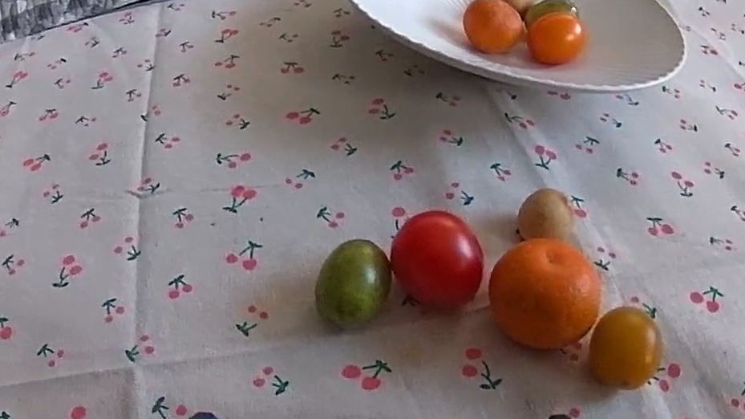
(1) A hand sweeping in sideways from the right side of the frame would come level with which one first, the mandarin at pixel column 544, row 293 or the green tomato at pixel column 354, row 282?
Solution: the mandarin
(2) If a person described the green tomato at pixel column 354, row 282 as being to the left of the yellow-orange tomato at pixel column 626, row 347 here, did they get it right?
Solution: yes
